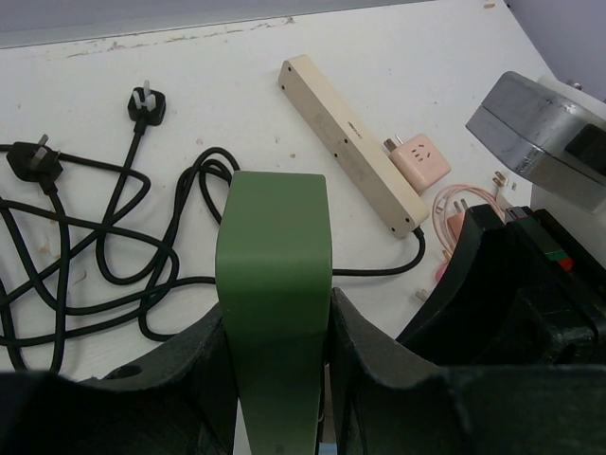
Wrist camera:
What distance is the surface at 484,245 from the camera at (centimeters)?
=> Its depth is about 15.7 cm.
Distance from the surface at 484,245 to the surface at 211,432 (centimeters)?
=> 12.8 cm
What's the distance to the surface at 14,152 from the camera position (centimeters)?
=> The surface at 14,152 sits about 32.7 cm away.
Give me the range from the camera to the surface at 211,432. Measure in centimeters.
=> Depth: 8.2 cm.
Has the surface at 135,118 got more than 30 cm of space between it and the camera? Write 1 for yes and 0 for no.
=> 1
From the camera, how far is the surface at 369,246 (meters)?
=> Roughly 0.430 m.
